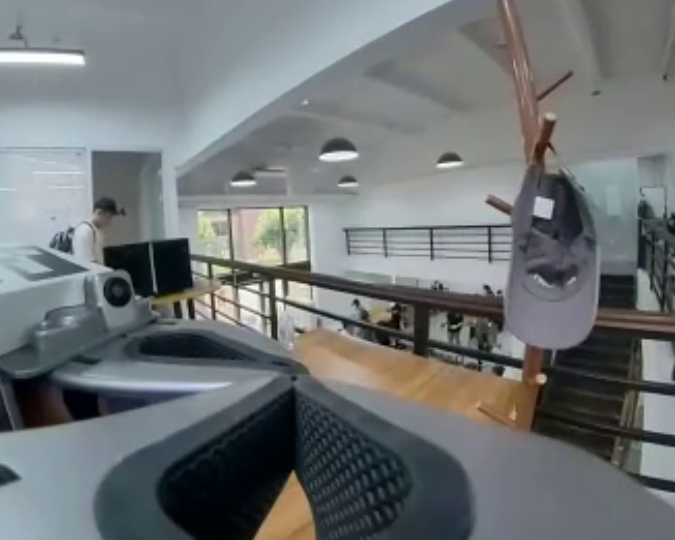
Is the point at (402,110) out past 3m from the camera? yes
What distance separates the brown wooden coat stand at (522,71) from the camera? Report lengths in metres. ~0.4m
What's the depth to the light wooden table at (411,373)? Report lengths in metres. ~1.2m
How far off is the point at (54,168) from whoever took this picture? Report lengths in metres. ~2.5m
